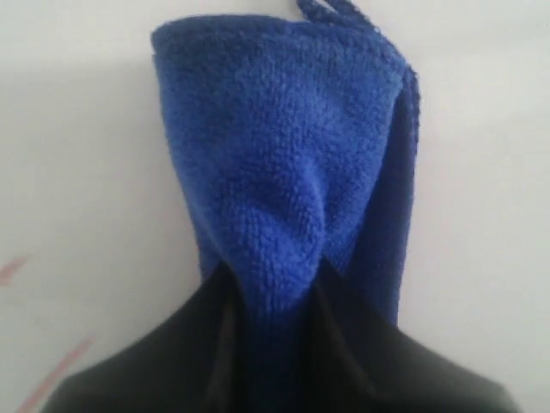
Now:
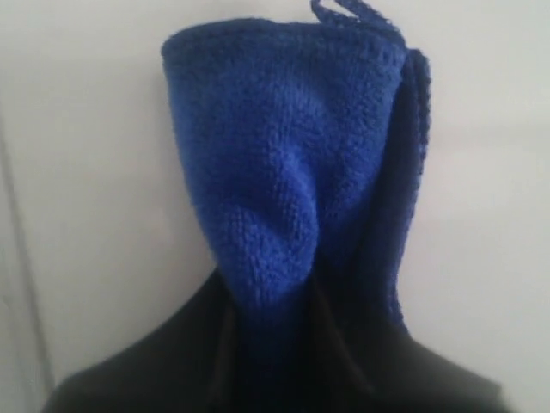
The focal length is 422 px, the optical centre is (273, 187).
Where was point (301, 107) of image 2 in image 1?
moved
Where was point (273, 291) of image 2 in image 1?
moved
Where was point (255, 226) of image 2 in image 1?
moved
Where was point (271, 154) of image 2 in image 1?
moved
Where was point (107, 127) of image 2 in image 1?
out of view
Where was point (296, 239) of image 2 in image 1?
moved
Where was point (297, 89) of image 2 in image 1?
moved
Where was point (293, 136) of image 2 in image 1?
moved
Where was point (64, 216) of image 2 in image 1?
out of view
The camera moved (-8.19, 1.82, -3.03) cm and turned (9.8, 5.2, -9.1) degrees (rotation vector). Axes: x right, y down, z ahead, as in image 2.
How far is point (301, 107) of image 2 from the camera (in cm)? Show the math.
Match in image 1: it moved, so can't triangulate
Depth ≈ 9.8 cm
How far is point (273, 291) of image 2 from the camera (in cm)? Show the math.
Match in image 1: it moved, so can't triangulate
Depth ≈ 9.6 cm
